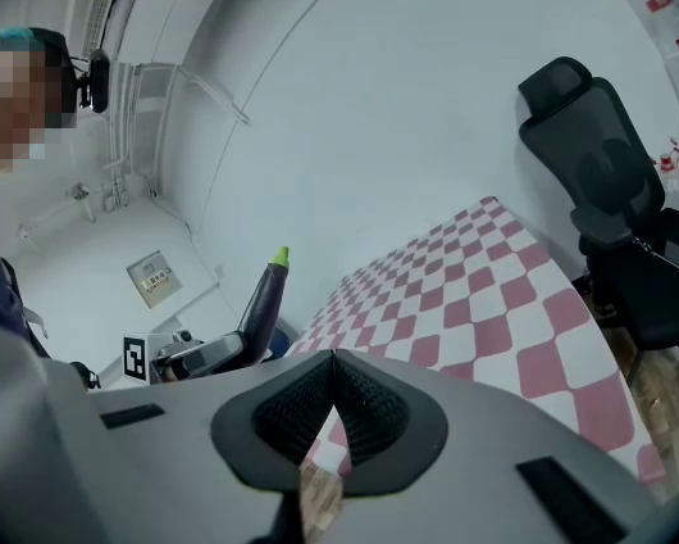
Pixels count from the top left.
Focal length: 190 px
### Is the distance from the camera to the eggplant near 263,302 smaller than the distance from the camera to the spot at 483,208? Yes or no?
yes

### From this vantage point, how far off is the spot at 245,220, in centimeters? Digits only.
150.7

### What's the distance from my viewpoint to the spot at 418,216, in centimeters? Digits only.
93.3

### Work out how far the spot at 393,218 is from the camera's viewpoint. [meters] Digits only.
0.996

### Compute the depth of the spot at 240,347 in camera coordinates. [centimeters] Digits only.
19.8

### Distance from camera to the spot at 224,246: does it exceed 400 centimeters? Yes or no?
no

